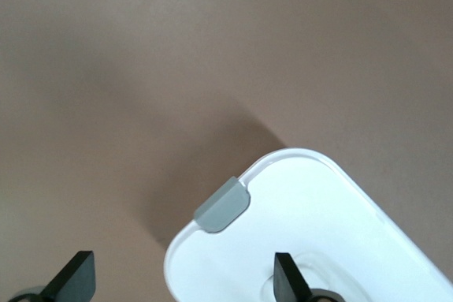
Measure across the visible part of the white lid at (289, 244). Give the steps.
True size ≈ 26.1 cm
Edge pixels: (171, 244), (413, 244)
Size in the image = 413 - 171 = 242 px
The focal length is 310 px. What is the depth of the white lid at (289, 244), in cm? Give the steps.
Distance = focal length × true size / size in the image = 310 × 26.1 / 242 = 33.4 cm
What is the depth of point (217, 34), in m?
0.46
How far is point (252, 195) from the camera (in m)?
0.33
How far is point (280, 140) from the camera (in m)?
0.47
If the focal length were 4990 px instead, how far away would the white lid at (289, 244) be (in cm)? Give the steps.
Distance = focal length × true size / size in the image = 4990 × 26.1 / 242 = 538.2 cm
